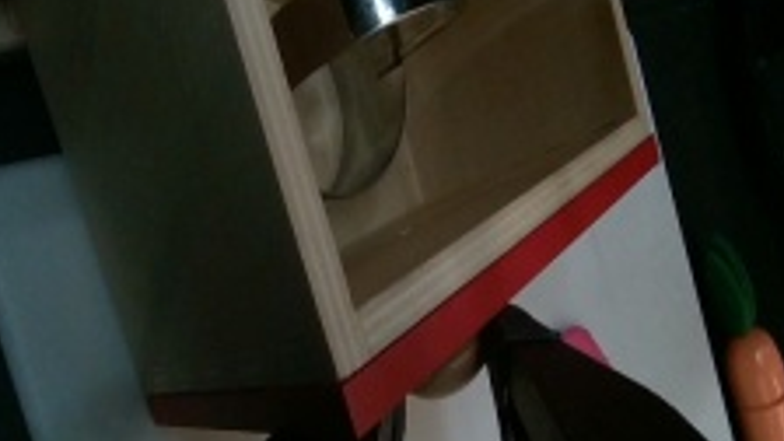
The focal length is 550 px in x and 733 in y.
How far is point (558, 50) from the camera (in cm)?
14.2
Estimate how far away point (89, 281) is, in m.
0.135
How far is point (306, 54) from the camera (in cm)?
10.6
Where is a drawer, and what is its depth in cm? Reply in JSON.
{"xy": [250, 295], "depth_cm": 8.0}
